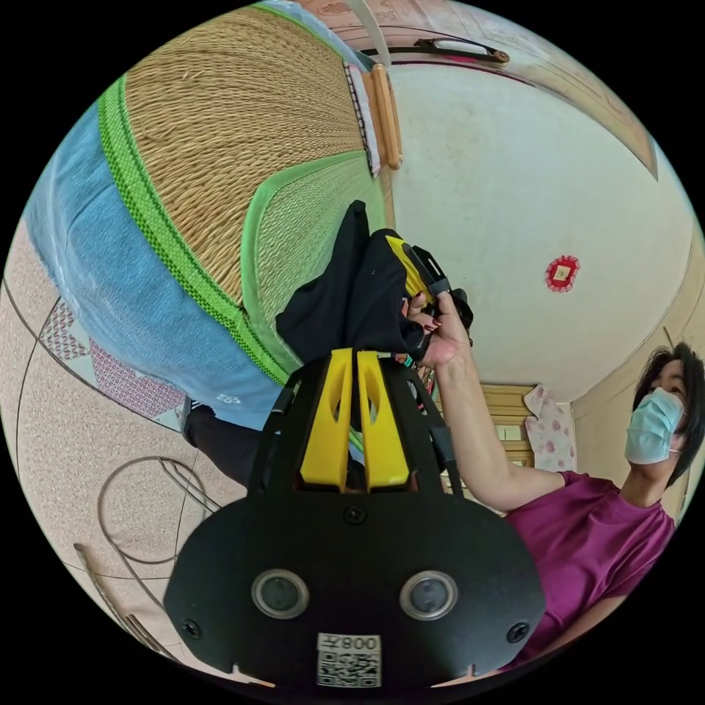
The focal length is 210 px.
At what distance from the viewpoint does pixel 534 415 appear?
226.2 centimetres

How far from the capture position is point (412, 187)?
1.011m

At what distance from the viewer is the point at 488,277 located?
4.648 feet

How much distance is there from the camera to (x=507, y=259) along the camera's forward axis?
1228mm

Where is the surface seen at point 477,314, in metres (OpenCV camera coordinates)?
(1.148, -0.418, 1.735)

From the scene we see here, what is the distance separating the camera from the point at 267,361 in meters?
0.203

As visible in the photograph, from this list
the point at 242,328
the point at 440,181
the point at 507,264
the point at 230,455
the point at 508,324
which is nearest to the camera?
the point at 242,328

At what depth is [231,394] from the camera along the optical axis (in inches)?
8.66

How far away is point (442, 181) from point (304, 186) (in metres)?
1.255

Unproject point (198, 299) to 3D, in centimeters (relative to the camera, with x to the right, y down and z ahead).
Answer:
(-11.2, -4.2, 11.8)

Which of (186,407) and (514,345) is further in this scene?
(514,345)

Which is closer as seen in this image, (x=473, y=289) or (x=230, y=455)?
(x=230, y=455)

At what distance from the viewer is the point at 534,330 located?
172.5 cm

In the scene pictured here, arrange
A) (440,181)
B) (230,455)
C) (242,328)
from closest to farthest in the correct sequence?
(242,328)
(230,455)
(440,181)

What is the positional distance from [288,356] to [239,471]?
42.4 cm

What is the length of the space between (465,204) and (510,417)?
2.743 m

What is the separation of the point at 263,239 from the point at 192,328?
10.7cm

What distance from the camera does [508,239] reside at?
1.093m

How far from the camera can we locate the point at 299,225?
230 mm

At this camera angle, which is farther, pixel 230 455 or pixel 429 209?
pixel 429 209

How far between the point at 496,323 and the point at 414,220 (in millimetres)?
1336

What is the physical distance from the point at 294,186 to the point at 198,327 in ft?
0.698

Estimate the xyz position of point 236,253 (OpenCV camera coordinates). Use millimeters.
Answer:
(-102, -89, 145)
